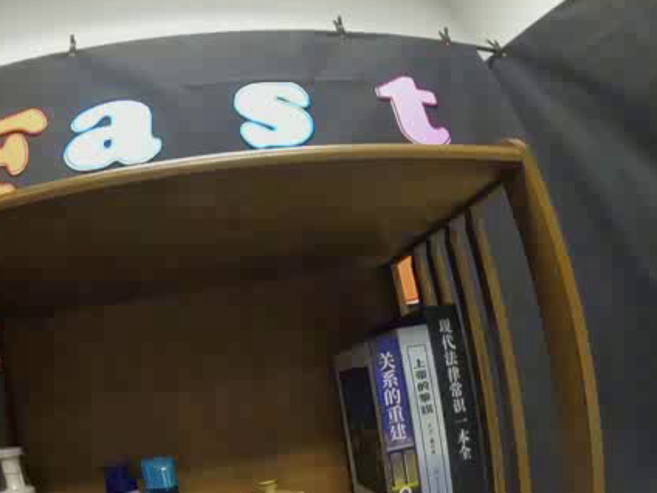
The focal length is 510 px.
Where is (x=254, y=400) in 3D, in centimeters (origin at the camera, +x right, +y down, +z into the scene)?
(-9.7, 23.3, 64.0)

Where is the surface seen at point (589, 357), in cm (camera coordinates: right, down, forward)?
(20.5, 8.3, 35.0)

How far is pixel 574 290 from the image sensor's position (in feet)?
1.211

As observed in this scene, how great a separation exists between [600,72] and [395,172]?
53.81 inches

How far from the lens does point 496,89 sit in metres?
1.408

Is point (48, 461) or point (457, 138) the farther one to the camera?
point (457, 138)

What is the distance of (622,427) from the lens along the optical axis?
1.034 m

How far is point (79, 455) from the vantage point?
21.92 inches

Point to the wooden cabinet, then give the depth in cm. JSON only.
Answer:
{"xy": [206, 459], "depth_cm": 59.5}

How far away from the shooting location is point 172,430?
0.600 m

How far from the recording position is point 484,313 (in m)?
0.521

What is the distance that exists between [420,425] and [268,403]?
0.242 metres

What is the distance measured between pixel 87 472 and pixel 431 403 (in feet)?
1.503

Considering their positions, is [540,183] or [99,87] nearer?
[540,183]

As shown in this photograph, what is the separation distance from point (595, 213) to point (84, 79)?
52.48 inches

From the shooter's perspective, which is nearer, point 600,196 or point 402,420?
point 402,420

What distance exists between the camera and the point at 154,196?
15.00 inches

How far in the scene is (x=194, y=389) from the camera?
0.628 m
